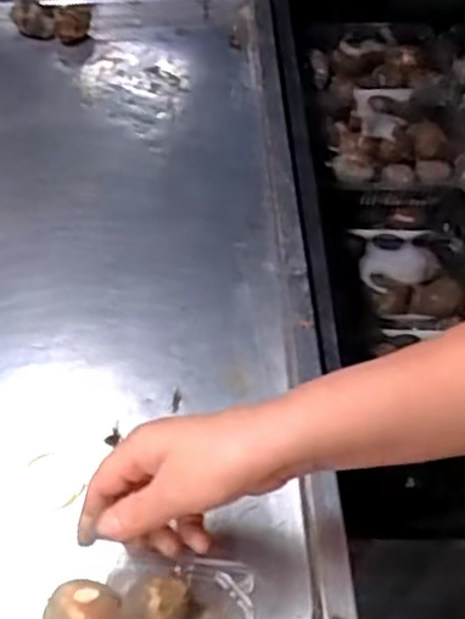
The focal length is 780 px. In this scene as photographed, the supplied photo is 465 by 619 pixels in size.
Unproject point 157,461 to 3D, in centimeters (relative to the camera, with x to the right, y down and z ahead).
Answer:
(-4.0, 8.0, 41.1)

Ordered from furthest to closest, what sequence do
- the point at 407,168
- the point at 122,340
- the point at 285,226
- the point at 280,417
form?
the point at 407,168 > the point at 285,226 > the point at 122,340 > the point at 280,417

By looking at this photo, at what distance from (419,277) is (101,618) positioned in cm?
50.5

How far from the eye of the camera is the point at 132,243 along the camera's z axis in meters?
0.648

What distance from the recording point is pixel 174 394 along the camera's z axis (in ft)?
1.779

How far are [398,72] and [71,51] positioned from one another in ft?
1.149

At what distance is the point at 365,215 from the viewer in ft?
2.743

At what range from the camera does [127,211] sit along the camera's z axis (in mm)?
669

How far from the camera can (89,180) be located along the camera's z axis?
0.678m

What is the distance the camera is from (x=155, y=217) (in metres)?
0.667

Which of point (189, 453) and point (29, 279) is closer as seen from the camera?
point (189, 453)

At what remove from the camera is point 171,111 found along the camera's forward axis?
71.2 centimetres

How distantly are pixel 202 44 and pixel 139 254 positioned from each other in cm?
24.6

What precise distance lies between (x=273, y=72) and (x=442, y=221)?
248 mm

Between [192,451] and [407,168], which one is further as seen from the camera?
[407,168]

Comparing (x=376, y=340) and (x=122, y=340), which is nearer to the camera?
(x=122, y=340)

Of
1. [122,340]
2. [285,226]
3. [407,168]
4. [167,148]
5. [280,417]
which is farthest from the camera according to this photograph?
[407,168]

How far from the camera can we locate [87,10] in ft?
2.485

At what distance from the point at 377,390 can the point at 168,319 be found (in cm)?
22.5

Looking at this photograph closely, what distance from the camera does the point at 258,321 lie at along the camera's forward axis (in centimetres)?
57.7

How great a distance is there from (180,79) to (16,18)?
18.1 cm

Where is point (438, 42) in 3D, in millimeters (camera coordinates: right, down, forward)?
(228, -297, 892)

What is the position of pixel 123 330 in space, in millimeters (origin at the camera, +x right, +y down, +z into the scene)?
(-81, 16, 572)
